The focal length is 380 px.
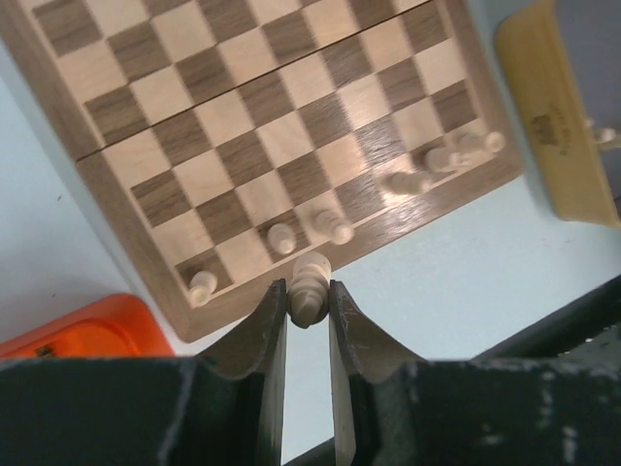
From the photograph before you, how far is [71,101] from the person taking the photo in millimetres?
234

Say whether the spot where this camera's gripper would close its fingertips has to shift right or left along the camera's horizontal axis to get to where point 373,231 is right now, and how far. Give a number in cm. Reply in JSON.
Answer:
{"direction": "right", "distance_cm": 4.5}

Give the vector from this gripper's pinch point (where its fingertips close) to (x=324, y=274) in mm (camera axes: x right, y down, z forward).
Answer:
(6, -2, 6)

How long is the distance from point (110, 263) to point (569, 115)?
1.139 feet

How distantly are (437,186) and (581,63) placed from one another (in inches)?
6.63

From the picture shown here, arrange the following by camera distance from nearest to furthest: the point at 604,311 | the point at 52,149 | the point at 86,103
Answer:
1. the point at 86,103
2. the point at 52,149
3. the point at 604,311

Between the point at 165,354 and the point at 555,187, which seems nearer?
the point at 165,354

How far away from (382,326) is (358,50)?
0.214m

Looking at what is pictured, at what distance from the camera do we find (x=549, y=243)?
0.334 m

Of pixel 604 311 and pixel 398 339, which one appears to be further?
pixel 604 311

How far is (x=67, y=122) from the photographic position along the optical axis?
235 millimetres

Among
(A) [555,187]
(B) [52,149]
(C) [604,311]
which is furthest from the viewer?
(C) [604,311]

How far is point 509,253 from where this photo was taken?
1.079 feet

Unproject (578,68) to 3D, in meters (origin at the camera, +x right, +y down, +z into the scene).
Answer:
(0.218, -0.138, 0.309)

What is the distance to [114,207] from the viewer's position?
0.247 m

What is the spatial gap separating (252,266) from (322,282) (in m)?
0.133

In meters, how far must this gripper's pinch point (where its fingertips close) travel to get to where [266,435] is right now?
0.088

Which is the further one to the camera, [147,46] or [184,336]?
[184,336]

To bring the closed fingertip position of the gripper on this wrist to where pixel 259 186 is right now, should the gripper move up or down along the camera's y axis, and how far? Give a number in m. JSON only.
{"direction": "up", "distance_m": 0.051}

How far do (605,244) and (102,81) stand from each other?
42.8cm

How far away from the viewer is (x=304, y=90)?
25.6 cm

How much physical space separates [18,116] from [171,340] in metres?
0.187

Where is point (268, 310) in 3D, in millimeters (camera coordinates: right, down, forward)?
(-13, 21, 109)

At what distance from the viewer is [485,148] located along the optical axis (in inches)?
10.08

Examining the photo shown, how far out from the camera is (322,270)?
157 millimetres

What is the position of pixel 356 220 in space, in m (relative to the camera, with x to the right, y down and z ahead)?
(0.031, -0.011, 0.276)

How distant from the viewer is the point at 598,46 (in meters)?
0.309
